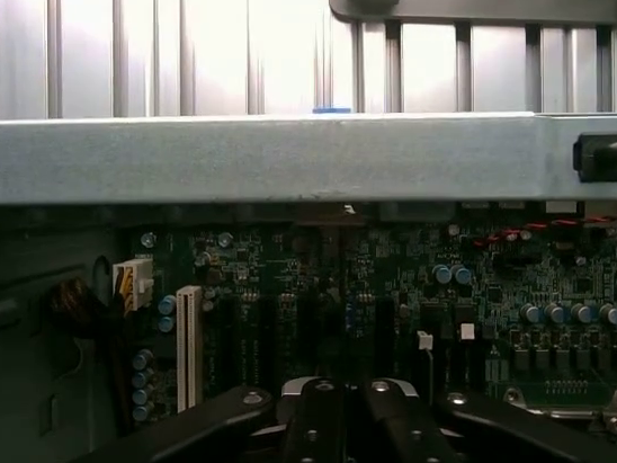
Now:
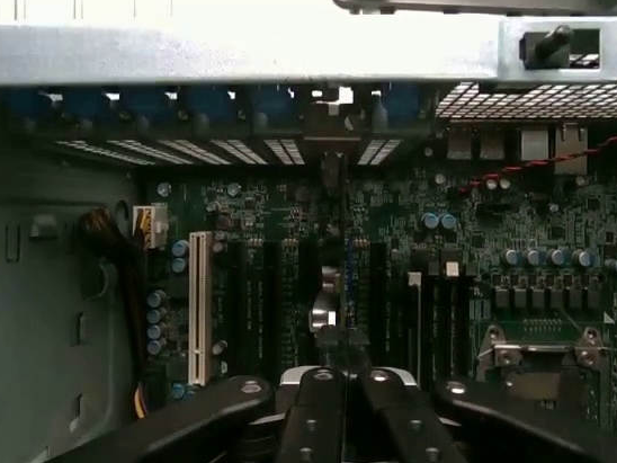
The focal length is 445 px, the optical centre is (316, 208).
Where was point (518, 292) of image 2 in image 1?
[540, 352]
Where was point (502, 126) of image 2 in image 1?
hidden
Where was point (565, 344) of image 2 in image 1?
[593, 409]
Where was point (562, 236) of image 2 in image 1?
[589, 288]
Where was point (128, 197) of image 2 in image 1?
[109, 251]
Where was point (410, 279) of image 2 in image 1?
[420, 342]
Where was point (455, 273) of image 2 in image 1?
[470, 335]
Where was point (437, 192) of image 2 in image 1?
[450, 241]
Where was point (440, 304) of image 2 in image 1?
[453, 365]
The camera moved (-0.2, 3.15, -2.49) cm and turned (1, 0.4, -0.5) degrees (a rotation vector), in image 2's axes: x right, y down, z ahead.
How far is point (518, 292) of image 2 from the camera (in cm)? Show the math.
In image 1: (540, 352)
Lens distortion: small
Without the rotation = (540, 352) rotated by (-1, -0.4, 0.5) degrees = (536, 362)
Shift in y = 362 − 292 = 70 px
Pixels from centre = 362 − 208 = 154 px
Depth = (focal length × move down − pixels from centre × move ahead) / shift = (445 × 3.15 − 154 × (-2.49)) / 70 = (1401.75 − (-383.46)) / 70 = 1785.21 / 70 = 25.5 cm
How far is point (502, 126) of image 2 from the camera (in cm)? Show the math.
In image 1: hidden, so can't triangulate
Depth ≈ 23.4 cm
